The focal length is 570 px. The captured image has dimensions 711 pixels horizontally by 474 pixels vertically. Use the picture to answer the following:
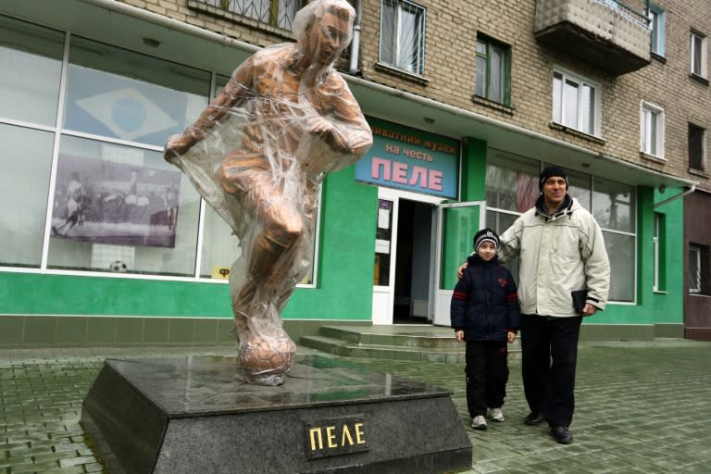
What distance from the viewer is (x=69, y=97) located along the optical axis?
285 inches

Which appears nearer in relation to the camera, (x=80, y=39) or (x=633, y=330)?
(x=80, y=39)

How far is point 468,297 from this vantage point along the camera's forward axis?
4.21 m

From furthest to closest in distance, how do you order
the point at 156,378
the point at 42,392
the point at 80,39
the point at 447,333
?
the point at 447,333, the point at 80,39, the point at 42,392, the point at 156,378

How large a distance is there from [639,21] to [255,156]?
13.6 meters

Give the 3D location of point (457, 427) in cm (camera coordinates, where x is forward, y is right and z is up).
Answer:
(315, 57, -106)

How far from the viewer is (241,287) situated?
3.35 m

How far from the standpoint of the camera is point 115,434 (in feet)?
9.40

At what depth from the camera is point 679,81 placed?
15641mm

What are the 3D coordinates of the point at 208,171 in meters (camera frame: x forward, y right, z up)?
(3.55, -0.92, 0.41)

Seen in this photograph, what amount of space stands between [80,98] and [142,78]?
0.87 metres

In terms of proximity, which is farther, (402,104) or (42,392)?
(402,104)

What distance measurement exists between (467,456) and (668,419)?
269 cm

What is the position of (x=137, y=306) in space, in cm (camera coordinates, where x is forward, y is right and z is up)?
(734, -283, -91)

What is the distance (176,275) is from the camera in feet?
25.8

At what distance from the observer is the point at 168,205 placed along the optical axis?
7.88 meters

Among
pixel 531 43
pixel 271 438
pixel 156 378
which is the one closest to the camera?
pixel 271 438

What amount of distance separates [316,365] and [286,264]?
113 cm

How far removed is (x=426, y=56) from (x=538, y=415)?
7.46 meters

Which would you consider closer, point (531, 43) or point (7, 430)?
point (7, 430)

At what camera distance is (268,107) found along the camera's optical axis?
3.30 m

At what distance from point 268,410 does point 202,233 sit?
590cm

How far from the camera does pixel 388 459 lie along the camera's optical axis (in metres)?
2.79
